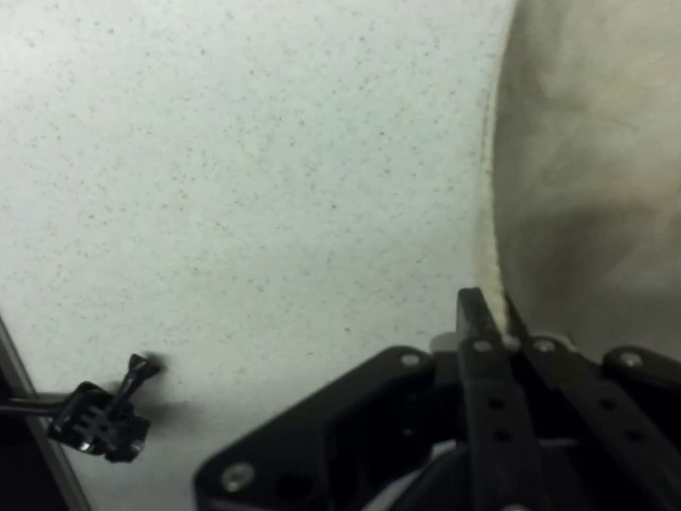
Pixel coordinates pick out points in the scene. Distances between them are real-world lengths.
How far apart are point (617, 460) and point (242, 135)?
232 mm

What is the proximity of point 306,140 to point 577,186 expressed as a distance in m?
0.131

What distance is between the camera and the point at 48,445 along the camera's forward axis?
1.289ft

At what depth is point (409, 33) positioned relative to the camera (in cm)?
23.1

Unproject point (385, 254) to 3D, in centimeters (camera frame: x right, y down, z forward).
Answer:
(2.4, -0.1, 27.0)

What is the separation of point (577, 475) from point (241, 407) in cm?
27.3

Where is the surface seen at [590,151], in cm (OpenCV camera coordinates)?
(11.1, -4.6, 22.3)

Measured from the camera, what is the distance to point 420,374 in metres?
0.115

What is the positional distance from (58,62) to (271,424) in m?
0.262

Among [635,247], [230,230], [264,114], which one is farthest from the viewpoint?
[230,230]

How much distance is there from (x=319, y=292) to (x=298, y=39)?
12.9 centimetres

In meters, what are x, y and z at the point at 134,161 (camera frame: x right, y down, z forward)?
(-0.111, -0.051, 0.293)

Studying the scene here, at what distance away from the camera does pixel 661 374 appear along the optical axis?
108mm

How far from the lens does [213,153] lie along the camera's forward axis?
27.8 centimetres

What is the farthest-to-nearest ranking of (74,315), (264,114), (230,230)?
(74,315) > (230,230) > (264,114)

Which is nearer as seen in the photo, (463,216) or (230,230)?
(463,216)

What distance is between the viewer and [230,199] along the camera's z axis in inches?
11.20

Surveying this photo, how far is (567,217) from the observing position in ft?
0.769

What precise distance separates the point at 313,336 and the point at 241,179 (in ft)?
0.314

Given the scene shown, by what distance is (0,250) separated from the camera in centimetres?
34.2

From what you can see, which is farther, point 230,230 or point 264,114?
point 230,230

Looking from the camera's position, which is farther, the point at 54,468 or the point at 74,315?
the point at 54,468

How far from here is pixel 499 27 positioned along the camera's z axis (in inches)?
8.64
